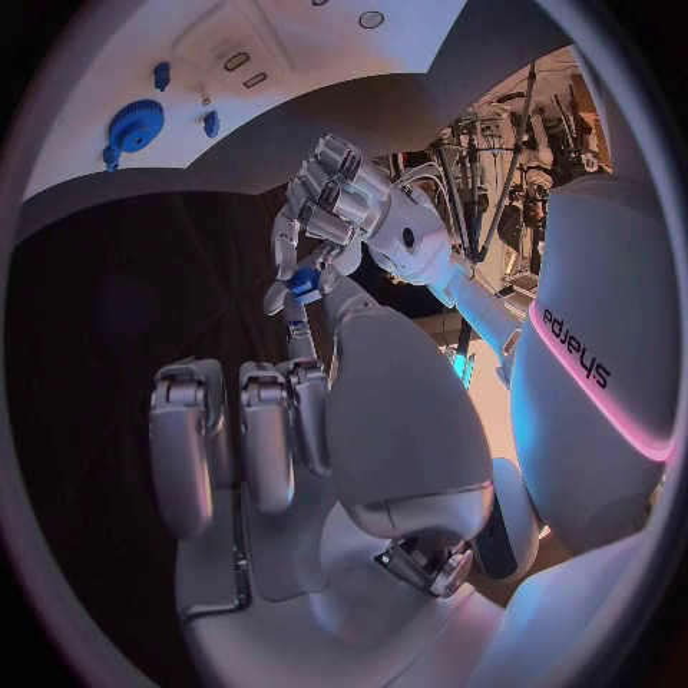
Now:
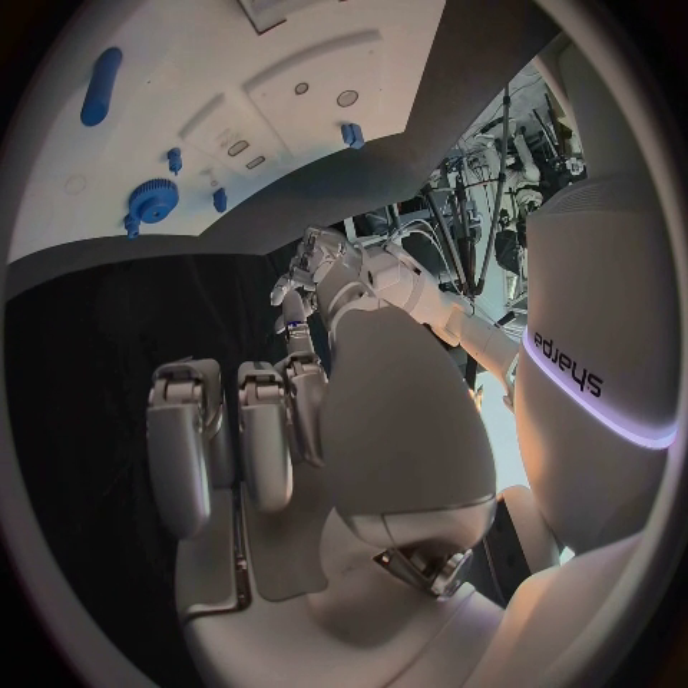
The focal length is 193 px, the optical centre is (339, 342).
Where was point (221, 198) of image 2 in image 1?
[213, 122]
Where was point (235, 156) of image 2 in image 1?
[233, 72]
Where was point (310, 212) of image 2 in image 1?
[311, 149]
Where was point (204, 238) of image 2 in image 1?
[192, 172]
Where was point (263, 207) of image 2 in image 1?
[259, 136]
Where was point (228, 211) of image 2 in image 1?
[220, 139]
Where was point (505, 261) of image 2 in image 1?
[506, 236]
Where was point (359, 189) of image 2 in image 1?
[367, 130]
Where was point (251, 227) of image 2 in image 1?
[245, 160]
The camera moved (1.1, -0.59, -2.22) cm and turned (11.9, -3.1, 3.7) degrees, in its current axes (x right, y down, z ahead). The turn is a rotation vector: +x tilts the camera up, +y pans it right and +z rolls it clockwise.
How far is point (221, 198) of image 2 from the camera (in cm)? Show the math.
In image 1: (213, 122)
Lens distortion: too large to triangulate
Depth ~ 21.0 cm
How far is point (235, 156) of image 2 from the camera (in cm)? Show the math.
In image 1: (233, 72)
Lens distortion: too large to triangulate
Depth ~ 15.8 cm
